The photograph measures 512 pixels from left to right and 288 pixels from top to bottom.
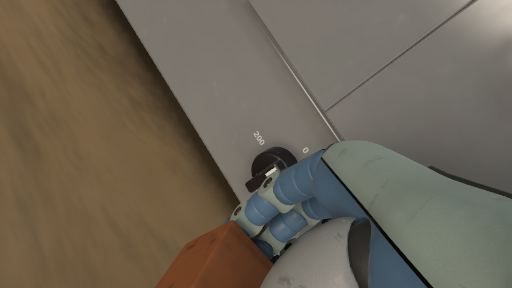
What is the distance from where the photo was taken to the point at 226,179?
0.309 meters

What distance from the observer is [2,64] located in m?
0.247

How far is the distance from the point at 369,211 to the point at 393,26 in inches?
6.11

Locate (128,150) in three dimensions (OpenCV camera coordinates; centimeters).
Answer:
(-10.1, 0.5, 27.9)

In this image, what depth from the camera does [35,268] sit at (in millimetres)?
197

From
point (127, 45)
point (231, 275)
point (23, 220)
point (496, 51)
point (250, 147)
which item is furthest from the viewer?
point (127, 45)

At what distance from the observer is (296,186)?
5.25 inches

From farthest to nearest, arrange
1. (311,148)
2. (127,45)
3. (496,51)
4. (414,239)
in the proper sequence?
(127,45)
(311,148)
(496,51)
(414,239)

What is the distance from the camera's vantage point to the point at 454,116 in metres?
0.191

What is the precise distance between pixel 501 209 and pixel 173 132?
11.33 inches

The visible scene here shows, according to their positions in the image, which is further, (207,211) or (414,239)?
(207,211)

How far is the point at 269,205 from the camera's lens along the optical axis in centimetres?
14.8

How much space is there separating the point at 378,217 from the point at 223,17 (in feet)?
0.771

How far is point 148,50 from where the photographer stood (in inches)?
12.87

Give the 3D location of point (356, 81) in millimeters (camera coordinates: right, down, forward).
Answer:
(62, -38, 217)

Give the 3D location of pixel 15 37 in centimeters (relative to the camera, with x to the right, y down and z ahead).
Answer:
(-18.1, -8.0, 26.5)

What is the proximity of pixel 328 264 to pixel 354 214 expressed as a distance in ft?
0.051

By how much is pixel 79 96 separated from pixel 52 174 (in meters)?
0.073

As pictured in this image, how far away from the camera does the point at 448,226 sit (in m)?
0.059

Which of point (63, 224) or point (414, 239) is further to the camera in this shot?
point (63, 224)

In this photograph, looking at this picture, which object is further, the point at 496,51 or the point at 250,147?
the point at 250,147

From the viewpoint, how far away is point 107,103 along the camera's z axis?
11.39 inches

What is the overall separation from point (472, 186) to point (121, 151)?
250 mm
